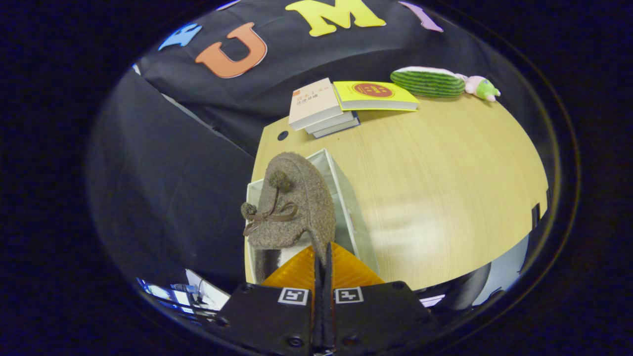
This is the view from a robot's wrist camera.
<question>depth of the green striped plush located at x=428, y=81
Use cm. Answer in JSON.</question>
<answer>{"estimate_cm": 35.0}</answer>
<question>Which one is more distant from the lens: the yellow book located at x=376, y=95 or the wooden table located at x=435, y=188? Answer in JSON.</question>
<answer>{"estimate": "yellow book"}</answer>
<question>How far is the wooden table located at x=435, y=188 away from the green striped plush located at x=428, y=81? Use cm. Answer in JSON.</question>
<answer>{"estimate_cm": 42.7}</answer>
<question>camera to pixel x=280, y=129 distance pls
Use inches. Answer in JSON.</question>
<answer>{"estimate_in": 28.3}</answer>
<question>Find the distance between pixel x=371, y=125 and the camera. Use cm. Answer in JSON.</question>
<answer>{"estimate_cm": 49.2}</answer>
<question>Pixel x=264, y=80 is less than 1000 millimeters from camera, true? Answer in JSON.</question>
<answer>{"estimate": true}</answer>
